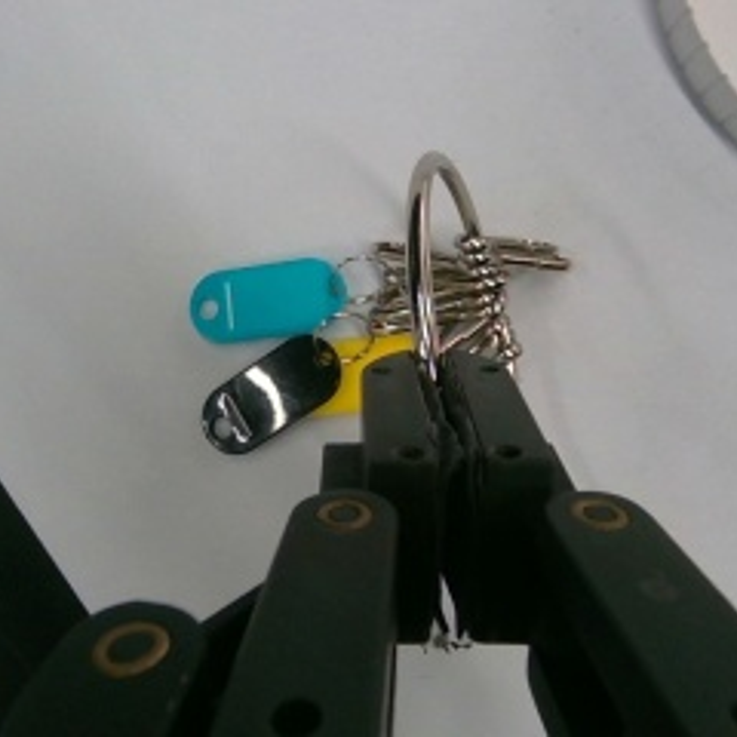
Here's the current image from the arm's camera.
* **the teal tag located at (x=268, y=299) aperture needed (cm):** 2.1
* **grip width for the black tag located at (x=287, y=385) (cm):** 2.0
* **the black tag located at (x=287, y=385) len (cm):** 4.5
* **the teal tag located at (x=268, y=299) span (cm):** 4.6
